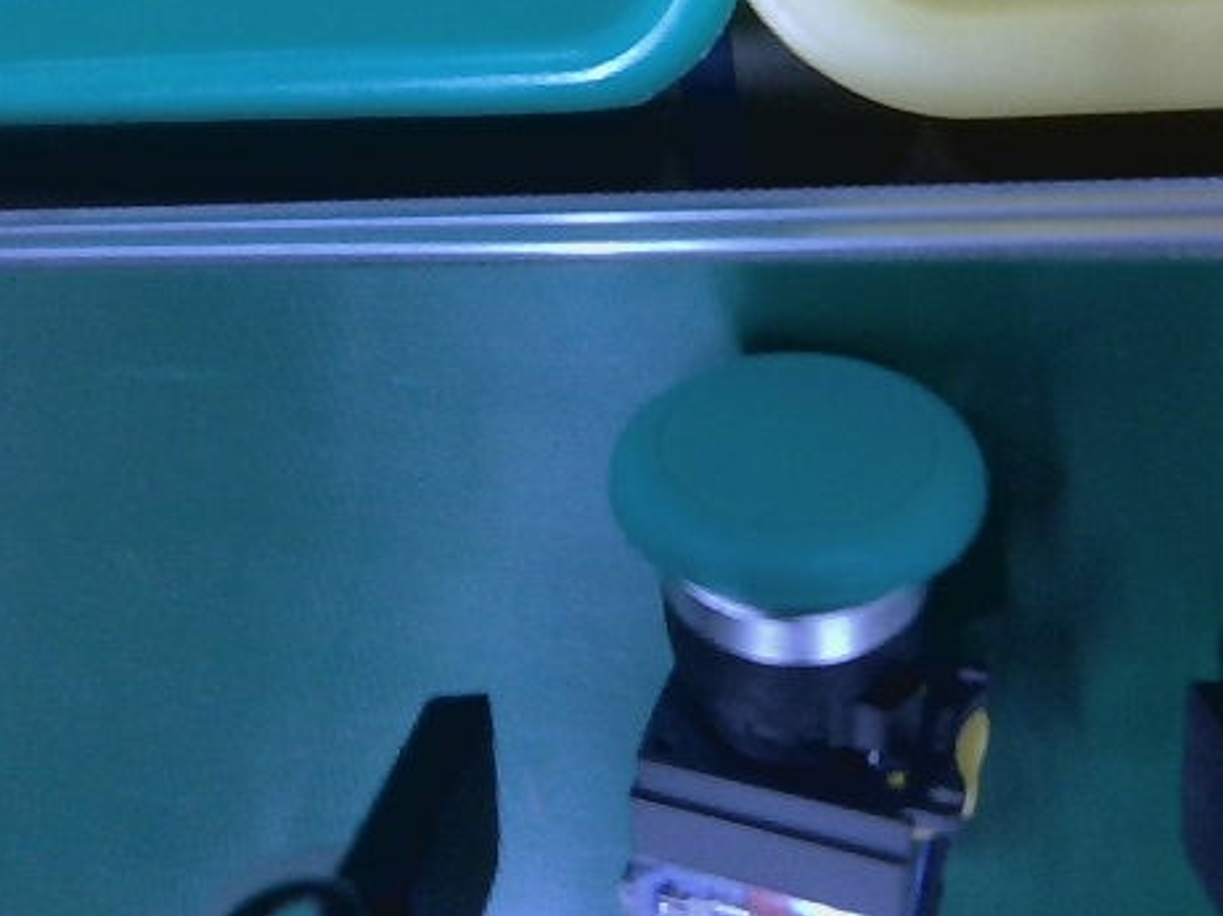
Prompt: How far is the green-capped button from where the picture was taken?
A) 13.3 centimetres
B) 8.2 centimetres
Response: A

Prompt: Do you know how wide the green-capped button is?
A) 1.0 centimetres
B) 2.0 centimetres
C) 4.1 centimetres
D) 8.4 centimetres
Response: C

